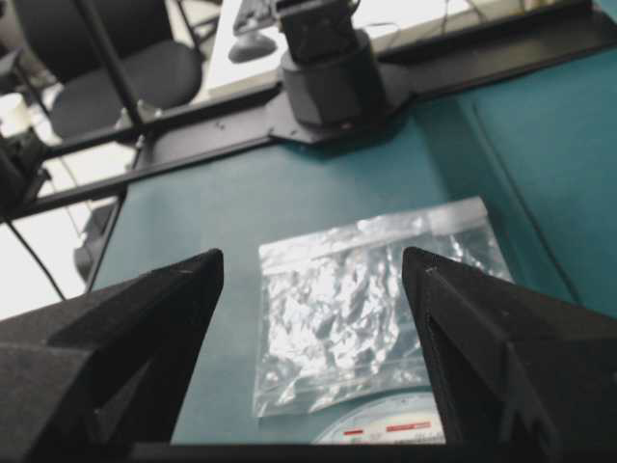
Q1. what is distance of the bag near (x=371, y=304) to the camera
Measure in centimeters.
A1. Maybe 52.6 cm.

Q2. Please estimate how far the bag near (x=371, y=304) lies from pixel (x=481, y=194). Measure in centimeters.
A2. roughly 16.6 cm

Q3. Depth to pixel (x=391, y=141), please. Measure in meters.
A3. Close to 0.715 m.

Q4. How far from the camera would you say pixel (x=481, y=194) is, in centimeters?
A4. 59.9 cm from the camera.

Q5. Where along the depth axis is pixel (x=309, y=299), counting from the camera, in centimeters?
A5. That's 55.3 cm.

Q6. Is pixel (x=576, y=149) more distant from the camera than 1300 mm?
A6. Nope

